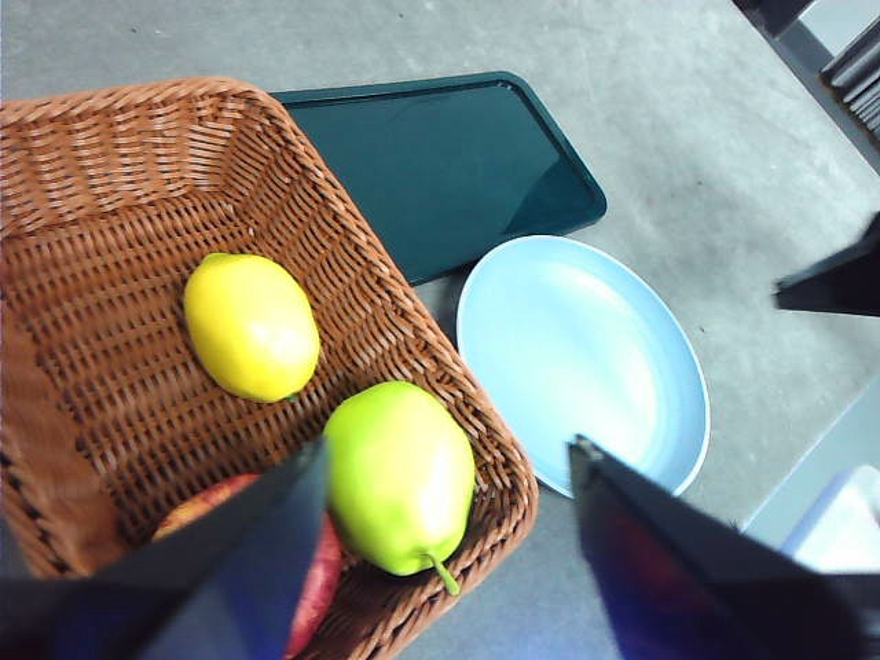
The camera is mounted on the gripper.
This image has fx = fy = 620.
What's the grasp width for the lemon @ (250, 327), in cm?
5.8cm.
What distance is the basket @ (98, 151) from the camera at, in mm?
321mm.
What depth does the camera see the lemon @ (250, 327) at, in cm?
28.7cm.
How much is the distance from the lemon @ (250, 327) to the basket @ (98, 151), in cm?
13.1cm.
